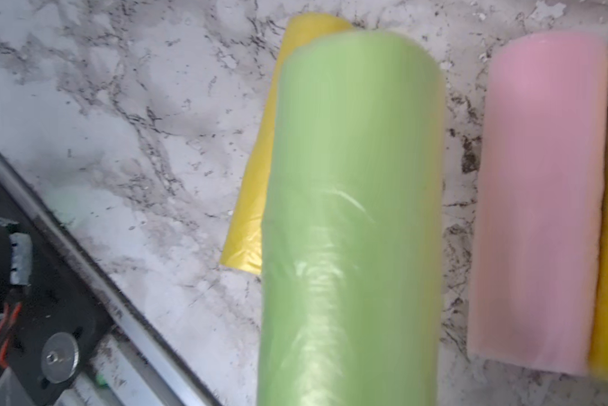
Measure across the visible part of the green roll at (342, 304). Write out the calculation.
True size ≈ 4.1 cm
Edge pixels: (264, 302), (440, 308)
Apparent size = √((440 - 264)² + (308 - 302)²) = 176 px
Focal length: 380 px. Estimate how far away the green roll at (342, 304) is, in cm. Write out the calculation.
Distance from the camera = focal length · true size / apparent size = 380 · 4.1 / 176 = 8.9 cm
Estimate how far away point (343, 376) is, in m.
0.077
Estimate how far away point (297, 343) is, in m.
0.081
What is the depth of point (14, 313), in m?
0.253
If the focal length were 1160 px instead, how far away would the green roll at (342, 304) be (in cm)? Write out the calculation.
Distance from the camera = focal length · true size / apparent size = 1160 · 4.1 / 176 = 27.0 cm
